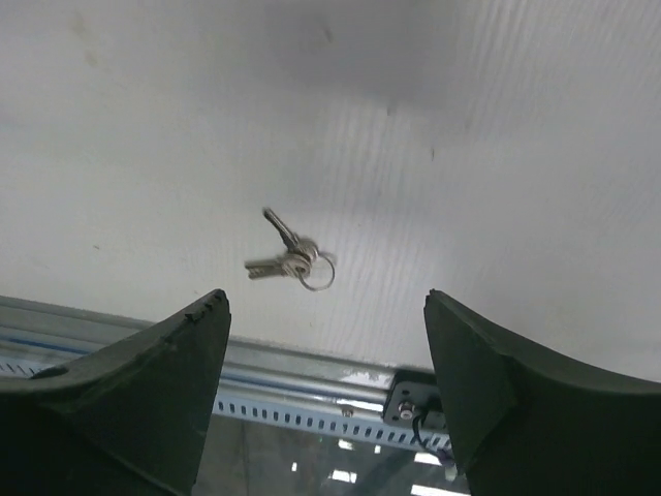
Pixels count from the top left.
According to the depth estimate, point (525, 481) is 77 mm from the camera.
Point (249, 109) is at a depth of 197 mm.
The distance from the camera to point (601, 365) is 278 mm.
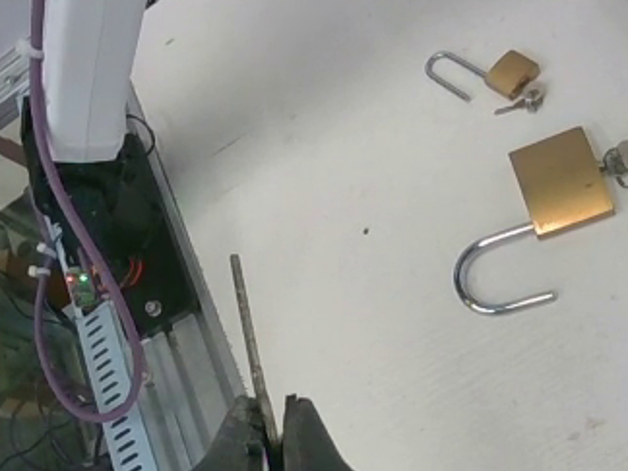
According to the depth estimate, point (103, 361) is 622 mm from the camera.
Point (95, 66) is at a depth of 482 mm.
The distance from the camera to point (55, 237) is 697 mm.
